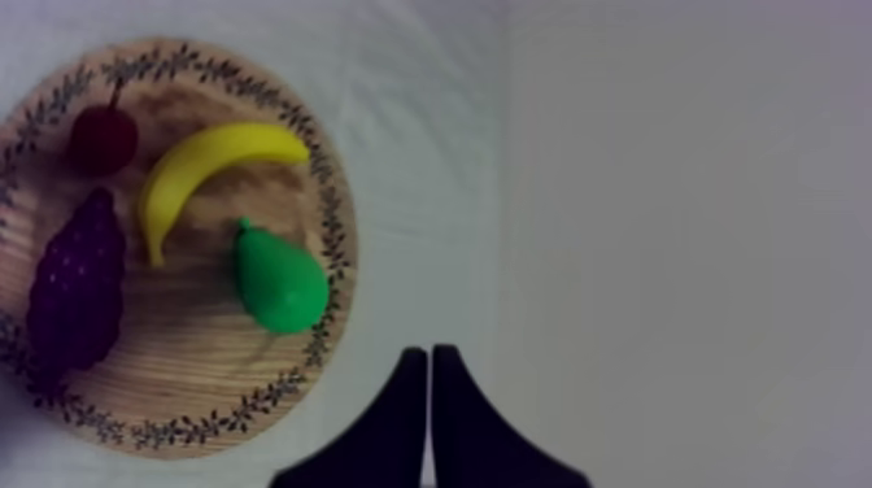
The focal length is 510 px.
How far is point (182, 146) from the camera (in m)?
0.298
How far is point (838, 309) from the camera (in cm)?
35.2
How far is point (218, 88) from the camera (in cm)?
33.6
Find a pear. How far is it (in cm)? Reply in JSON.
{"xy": [279, 279], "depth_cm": 32.2}
